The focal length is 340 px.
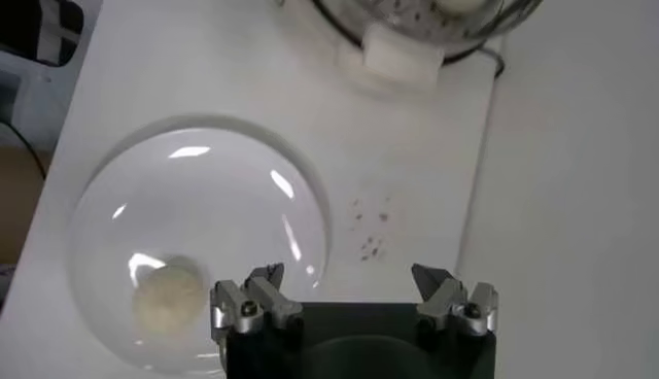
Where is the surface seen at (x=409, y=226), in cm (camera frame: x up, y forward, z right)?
(-5.7, 55.0, 12.4)

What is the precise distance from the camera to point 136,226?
0.431 m

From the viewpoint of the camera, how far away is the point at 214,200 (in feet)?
1.505

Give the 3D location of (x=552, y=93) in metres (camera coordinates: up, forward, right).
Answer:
(0.142, 0.488, 0.320)

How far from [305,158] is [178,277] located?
233 mm

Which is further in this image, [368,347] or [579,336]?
[579,336]

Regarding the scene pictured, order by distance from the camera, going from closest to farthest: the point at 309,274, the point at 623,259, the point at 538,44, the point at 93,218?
the point at 623,259 < the point at 93,218 < the point at 309,274 < the point at 538,44

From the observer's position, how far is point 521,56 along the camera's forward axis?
0.580 meters

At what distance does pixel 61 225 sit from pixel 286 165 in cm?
28.8

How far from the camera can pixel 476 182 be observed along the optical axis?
22.92 inches

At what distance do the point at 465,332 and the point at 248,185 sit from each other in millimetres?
372

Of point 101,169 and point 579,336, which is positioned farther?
point 101,169

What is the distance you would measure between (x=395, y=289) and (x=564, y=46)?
0.464m

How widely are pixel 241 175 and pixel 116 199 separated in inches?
6.05

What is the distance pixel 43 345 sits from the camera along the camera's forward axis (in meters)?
0.407

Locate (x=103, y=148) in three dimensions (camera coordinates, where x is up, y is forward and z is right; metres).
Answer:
(0.054, 0.427, -0.294)

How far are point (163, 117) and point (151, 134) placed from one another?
0.086ft

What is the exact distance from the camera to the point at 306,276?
0.490 m

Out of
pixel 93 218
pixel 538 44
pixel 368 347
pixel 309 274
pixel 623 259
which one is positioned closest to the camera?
pixel 368 347

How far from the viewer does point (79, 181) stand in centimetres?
41.9

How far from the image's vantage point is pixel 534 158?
48.0cm

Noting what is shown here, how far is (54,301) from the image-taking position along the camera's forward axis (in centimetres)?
41.1

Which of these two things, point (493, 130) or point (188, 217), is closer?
point (188, 217)
